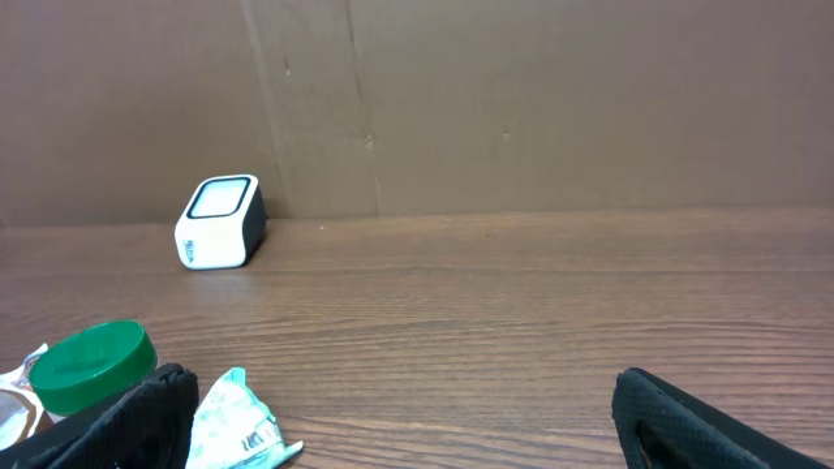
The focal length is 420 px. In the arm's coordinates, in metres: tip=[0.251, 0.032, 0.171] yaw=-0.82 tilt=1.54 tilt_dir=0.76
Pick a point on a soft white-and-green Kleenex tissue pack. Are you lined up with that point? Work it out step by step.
Soft white-and-green Kleenex tissue pack: at (236, 434)
Where the gripper would land, going straight down: below the picture
Gap right in the picture: about -0.133 m
Gap up in the picture: about 0.117 m
Picture right, in the arm's axes = (cos(yaw), sin(yaw)) = (cos(-0.82), sin(-0.82)) = (0.682, -0.731)
Picture up, in the arm's axes = (-sin(yaw), cos(yaw)) = (0.731, 0.682)
Move = gap right * picture right + gap up * picture up = -0.133 * (0.682, -0.731) + 0.117 * (0.731, 0.682) = (-0.005, 0.177) m
Goal = tip + move = (0.251, 0.032) + (-0.005, 0.177) = (0.246, 0.209) m
Distance to move = sqrt((-0.005)^2 + 0.177^2) = 0.177 m
Lined up (within 0.02 m)? 0.177 >= 0.02, so no
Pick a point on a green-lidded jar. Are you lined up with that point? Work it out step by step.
Green-lidded jar: at (102, 358)
Where the gripper would land, going straight down: below the picture
Gap right in the picture: about -0.216 m
Gap up in the picture: about 0.137 m
Picture right, in the arm's axes = (cos(yaw), sin(yaw)) = (cos(-0.82), sin(-0.82)) = (0.682, -0.731)
Picture up, in the arm's axes = (-sin(yaw), cos(yaw)) = (0.731, 0.682)
Move = gap right * picture right + gap up * picture up = -0.216 * (0.682, -0.731) + 0.137 * (0.731, 0.682) = (-0.047, 0.251) m
Goal = tip + move = (0.251, 0.032) + (-0.047, 0.251) = (0.204, 0.283) m
Distance to move = sqrt((-0.047)^2 + 0.251^2) = 0.255 m
Lined up (within 0.02 m)? 0.255 >= 0.02, so no
